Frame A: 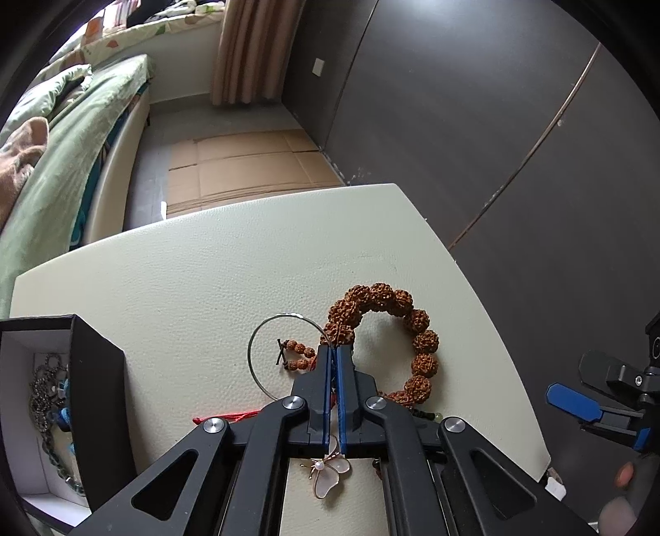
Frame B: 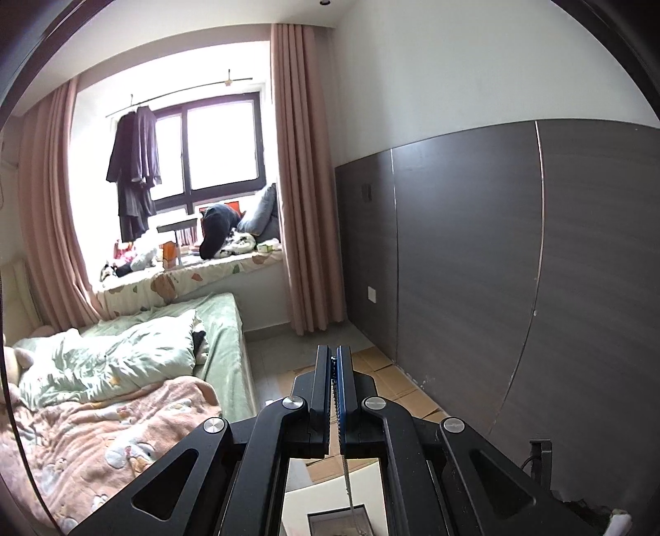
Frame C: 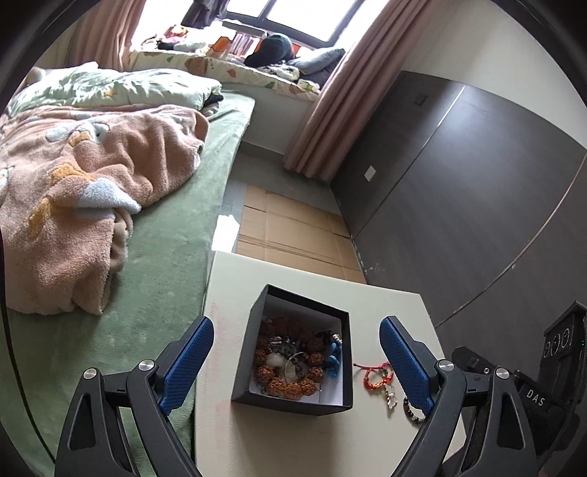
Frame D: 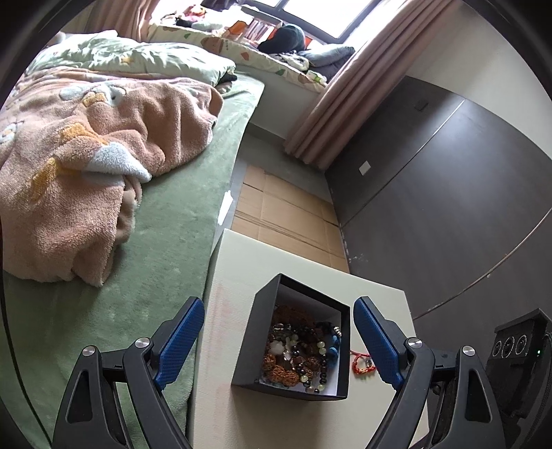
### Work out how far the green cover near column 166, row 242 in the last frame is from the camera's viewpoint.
Around 23.0 centimeters.

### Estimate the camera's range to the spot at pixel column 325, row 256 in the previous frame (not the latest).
I'd say 116.1 centimeters.

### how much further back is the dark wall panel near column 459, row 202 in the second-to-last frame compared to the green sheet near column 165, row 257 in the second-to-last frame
Roughly 46.0 centimeters farther from the camera.

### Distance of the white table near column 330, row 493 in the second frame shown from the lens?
Close to 39.2 centimeters.

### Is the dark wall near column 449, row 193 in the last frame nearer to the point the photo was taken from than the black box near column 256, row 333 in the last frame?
No.

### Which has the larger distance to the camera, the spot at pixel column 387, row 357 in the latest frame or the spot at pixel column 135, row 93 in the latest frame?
The farther one is the spot at pixel column 135, row 93 in the latest frame.

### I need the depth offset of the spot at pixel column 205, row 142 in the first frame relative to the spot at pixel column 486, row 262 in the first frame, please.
39.4 centimeters behind.

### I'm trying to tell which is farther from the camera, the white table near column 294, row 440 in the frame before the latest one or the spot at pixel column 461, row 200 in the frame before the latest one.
The spot at pixel column 461, row 200 in the frame before the latest one is the farther one.

